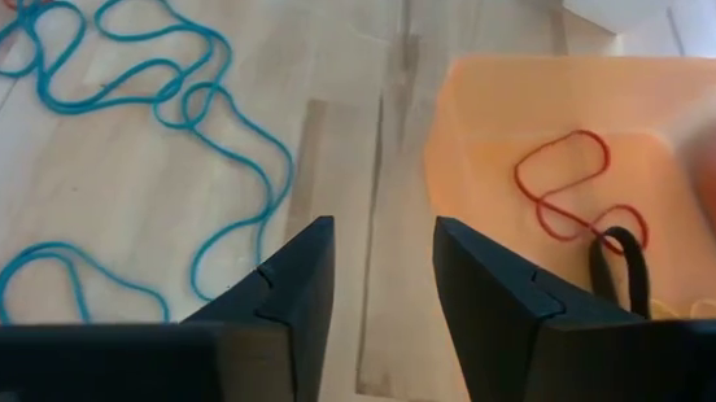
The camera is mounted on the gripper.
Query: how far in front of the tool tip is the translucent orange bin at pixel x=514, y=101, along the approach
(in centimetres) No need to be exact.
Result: 13
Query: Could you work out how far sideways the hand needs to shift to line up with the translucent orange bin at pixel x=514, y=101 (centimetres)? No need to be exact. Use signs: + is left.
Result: -8
